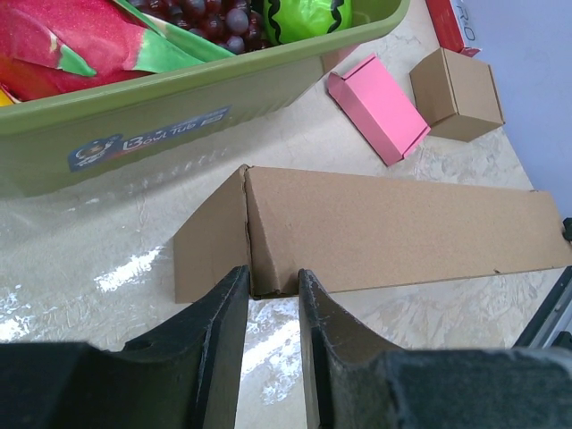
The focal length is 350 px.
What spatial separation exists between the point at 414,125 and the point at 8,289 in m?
0.461

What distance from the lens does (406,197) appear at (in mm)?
203

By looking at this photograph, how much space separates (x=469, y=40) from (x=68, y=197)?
61.1 cm

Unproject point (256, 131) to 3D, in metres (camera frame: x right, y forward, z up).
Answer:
(-0.039, 0.378, 0.093)

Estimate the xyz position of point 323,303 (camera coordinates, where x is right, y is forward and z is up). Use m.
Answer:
(0.009, 0.102, -0.025)

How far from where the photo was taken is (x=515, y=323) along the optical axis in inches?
19.99

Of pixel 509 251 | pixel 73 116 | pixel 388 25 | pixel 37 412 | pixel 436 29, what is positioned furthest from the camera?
pixel 436 29

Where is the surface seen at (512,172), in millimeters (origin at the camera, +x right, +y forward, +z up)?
(385, 601, 77)

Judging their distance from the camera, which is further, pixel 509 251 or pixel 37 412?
pixel 509 251

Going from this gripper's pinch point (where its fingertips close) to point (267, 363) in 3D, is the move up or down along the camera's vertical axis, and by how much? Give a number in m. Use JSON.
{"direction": "down", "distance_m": 0.112}

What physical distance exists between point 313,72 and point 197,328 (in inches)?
10.25

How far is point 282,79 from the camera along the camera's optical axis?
0.869 feet

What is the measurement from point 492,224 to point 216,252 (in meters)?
0.181

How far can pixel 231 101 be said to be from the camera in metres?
0.255

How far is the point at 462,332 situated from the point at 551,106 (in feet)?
1.440

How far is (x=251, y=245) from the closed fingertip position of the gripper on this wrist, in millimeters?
20

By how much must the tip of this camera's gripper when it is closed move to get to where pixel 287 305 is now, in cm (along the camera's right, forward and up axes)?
(0.4, 19.9, -6.3)

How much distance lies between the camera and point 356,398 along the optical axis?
0.045 metres

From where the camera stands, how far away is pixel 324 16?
28.7 cm

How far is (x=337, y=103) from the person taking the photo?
1.454 feet

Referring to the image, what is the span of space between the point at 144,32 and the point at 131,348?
22.5 cm

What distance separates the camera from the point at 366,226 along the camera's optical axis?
181mm

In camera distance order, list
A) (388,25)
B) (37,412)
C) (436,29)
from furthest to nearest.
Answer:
(436,29)
(388,25)
(37,412)

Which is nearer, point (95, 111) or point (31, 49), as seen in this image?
point (95, 111)

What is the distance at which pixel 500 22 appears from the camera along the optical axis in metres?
0.609

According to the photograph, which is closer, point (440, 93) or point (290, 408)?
point (290, 408)

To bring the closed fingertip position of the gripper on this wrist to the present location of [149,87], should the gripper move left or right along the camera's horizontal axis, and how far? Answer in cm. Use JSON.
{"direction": "left", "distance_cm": 5.8}
